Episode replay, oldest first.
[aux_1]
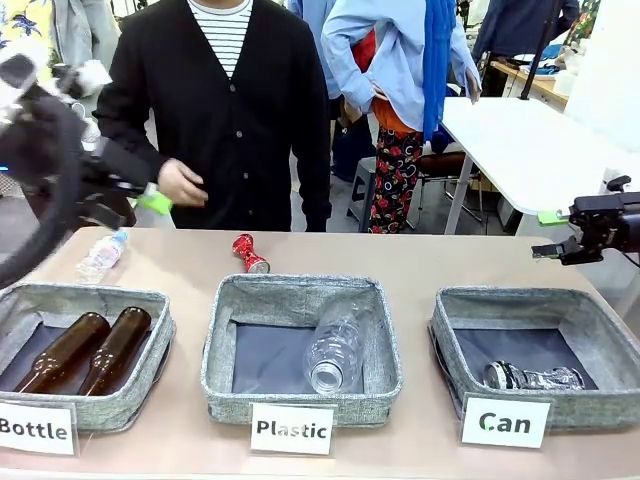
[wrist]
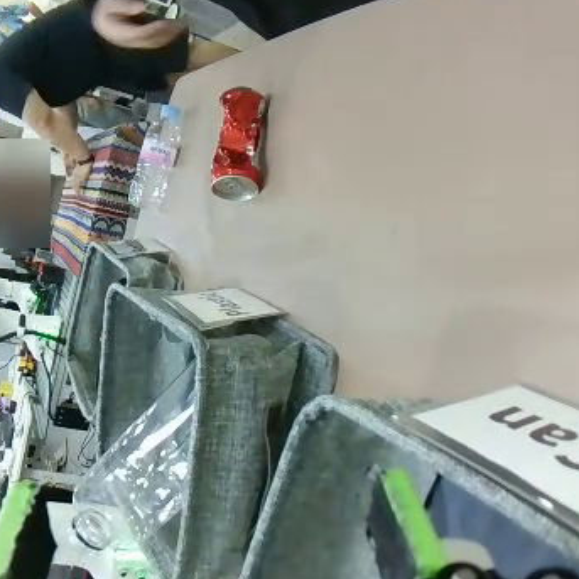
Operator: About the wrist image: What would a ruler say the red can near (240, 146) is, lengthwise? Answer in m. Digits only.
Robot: 0.125
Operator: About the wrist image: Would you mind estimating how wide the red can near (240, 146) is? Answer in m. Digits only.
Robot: 0.050
